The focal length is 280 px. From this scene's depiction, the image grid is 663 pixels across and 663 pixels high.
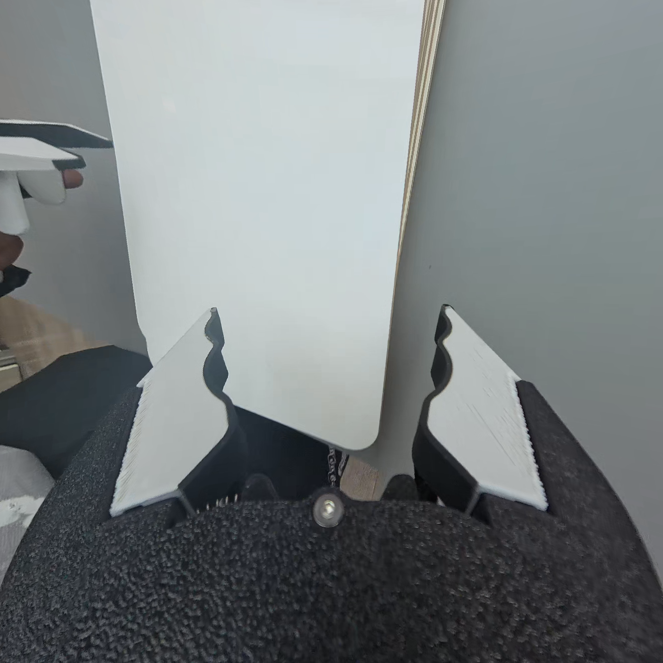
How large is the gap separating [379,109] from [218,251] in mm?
128

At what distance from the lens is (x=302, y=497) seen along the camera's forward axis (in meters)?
0.27

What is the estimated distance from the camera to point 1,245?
228mm

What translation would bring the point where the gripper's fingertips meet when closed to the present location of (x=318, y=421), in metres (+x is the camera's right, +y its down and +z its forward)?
(-0.009, 0.076, 0.039)

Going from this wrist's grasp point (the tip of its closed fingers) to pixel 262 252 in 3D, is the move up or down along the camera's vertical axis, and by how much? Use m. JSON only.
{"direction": "up", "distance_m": 0.035}

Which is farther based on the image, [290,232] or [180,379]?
[290,232]

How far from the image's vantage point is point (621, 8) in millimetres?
108

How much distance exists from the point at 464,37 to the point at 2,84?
1.761ft

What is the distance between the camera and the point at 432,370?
11.2 centimetres

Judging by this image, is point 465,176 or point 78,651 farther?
point 465,176

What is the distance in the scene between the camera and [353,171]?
13.5cm

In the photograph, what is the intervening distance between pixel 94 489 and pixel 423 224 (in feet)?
0.57

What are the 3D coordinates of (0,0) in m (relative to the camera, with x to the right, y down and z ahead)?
(-0.357, -0.357, 0.300)

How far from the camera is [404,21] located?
11.0cm

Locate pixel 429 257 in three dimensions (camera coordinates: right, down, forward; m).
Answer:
(0.058, -0.043, 0.163)

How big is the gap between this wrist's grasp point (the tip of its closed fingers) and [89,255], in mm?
367

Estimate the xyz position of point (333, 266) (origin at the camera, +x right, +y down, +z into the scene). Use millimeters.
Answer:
(1, -36, 153)

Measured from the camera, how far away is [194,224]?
0.20 meters

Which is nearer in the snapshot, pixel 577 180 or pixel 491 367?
pixel 491 367

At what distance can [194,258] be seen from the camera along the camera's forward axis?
20.5 cm

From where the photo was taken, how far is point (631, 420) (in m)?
0.14

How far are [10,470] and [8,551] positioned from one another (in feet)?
0.23

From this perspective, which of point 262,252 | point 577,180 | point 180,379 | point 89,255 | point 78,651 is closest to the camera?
point 78,651

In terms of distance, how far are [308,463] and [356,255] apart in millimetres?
215

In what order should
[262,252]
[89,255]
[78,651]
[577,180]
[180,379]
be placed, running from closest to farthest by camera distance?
[78,651]
[180,379]
[577,180]
[262,252]
[89,255]

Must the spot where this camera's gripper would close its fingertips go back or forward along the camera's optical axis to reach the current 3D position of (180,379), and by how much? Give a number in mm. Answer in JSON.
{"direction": "back", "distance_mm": 66}

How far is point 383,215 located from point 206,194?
4.88 inches
